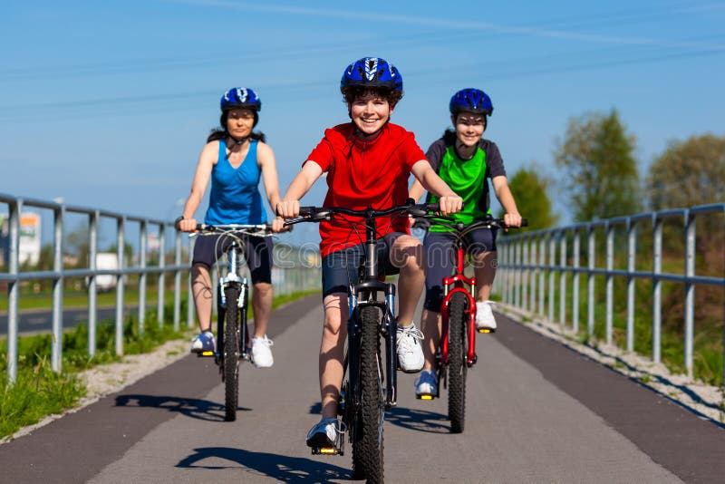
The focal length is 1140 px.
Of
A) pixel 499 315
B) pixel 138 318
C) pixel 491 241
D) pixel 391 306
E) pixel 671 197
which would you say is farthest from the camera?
pixel 671 197

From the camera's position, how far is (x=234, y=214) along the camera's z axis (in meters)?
8.06

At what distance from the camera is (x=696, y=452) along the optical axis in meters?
6.13

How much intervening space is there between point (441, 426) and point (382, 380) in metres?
2.33

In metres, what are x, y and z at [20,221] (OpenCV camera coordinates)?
(-2.54, -0.15, 8.45)

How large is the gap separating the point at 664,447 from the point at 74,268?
5937 millimetres

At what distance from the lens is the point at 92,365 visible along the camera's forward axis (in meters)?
10.5

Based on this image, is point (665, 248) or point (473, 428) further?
point (665, 248)

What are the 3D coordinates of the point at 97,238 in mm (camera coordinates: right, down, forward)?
(-2571, -31, 11016)

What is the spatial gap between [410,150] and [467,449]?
182cm

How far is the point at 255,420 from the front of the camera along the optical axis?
7402 mm

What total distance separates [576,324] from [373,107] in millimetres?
11077

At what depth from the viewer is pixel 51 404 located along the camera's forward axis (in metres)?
7.68

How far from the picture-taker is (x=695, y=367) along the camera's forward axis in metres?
10.6

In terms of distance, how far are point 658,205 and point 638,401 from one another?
6992 cm

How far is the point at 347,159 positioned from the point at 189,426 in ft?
8.44

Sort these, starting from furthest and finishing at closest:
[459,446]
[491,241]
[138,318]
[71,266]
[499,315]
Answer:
[499,315]
[138,318]
[71,266]
[491,241]
[459,446]

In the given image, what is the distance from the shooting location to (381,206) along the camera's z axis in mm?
5469

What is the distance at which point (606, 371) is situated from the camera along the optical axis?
10.6 meters

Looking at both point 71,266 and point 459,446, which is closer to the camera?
point 459,446

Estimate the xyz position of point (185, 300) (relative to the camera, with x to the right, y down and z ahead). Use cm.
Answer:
(-259, 85, 1659)

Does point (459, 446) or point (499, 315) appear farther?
point (499, 315)

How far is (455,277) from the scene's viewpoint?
7117 millimetres
